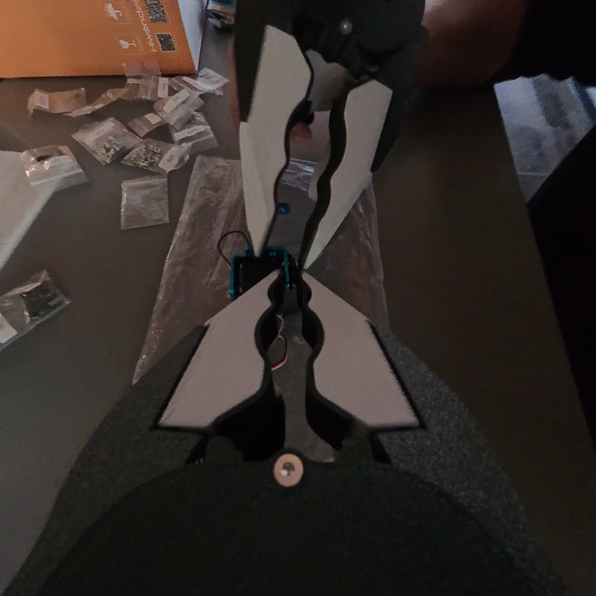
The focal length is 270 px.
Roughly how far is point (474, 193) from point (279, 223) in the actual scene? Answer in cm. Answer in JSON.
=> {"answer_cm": 19.0}
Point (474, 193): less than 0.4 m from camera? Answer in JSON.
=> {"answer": true}
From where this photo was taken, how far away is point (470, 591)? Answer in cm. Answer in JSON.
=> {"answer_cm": 3.9}
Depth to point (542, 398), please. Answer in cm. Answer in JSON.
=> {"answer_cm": 18.4}
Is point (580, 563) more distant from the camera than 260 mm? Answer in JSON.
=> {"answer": false}
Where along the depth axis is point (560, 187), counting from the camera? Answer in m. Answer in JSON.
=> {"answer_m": 0.238}
